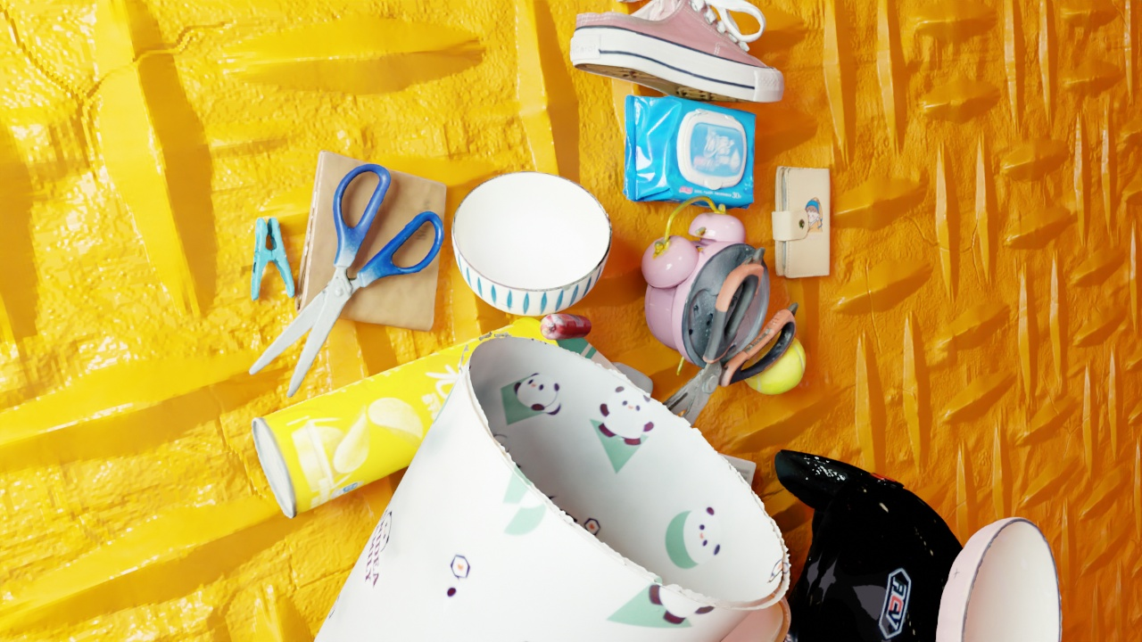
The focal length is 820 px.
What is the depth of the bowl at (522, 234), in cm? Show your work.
Edges: (452, 243), (610, 243)
Actual size across the line of sight ≈ 12.0 cm
Size in the image = 610 - 452 = 158 px
Depth = focal length * actual size / size in the image = 820 * 12.0 / 158 = 62.3 cm
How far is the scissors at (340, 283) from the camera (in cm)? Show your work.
Edges: (390, 174), (287, 394)
Actual size across the line of sight ≈ 16.6 cm
Size in the image = sqrt((390 - 287)^2 + (394 - 174)^2) = 243 px
Depth = focal length * actual size / size in the image = 820 * 16.6 / 243 = 56.0 cm
